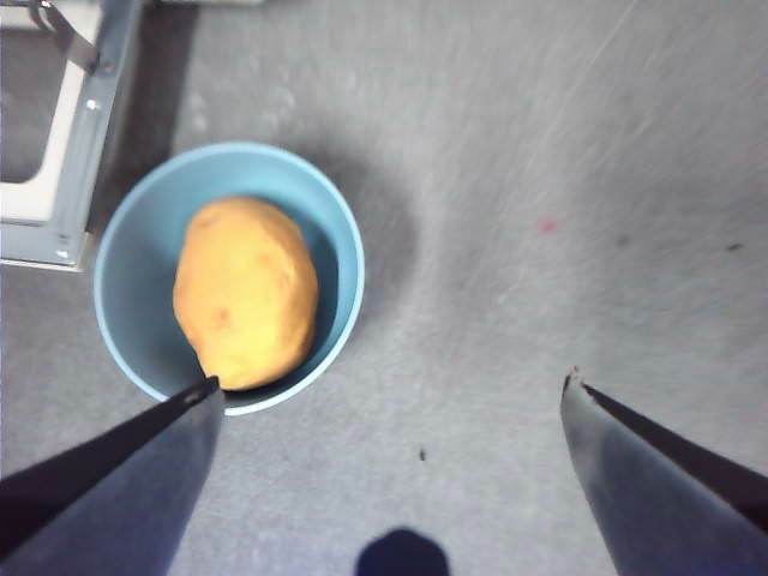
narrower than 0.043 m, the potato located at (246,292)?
No
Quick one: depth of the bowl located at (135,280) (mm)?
I'd say 261 mm.
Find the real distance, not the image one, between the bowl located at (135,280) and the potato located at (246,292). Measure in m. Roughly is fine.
Approximately 0.07 m.
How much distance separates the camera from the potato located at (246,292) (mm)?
Approximately 234 mm.
